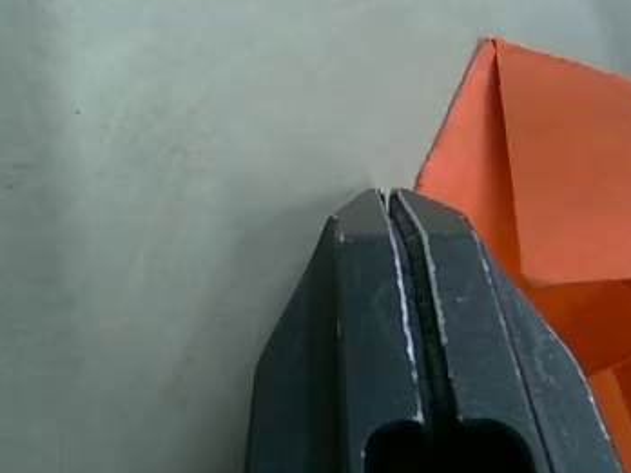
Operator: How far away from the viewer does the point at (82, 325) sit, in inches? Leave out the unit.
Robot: 3.1
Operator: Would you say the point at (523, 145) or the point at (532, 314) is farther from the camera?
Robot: point at (523, 145)
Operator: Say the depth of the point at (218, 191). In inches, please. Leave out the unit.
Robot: 3.7
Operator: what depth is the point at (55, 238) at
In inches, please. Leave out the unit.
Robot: 3.1
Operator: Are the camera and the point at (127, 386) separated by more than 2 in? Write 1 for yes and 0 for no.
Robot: 1
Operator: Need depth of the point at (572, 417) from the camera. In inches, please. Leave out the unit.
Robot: 2.5
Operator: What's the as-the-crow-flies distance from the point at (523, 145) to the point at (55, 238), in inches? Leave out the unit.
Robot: 3.1
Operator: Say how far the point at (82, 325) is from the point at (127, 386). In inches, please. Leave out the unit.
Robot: 0.3
